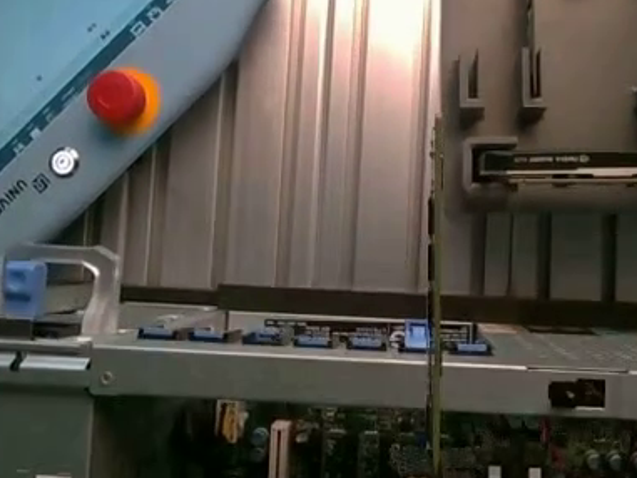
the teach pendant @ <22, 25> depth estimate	406 mm.
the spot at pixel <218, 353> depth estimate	241 mm.
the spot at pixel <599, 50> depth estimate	379 mm.
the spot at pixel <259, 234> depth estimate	413 mm.
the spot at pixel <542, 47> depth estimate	384 mm.
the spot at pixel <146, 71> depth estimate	385 mm.
